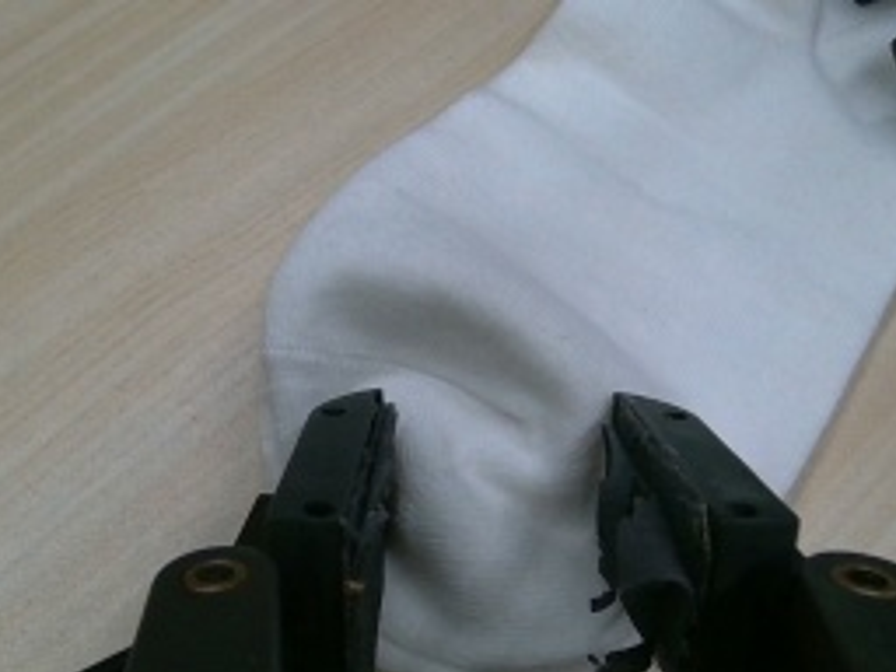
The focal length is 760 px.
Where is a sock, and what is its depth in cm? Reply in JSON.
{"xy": [603, 225], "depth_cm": 12.6}
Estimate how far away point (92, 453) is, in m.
0.116
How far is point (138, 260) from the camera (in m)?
0.131
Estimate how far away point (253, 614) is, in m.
0.061
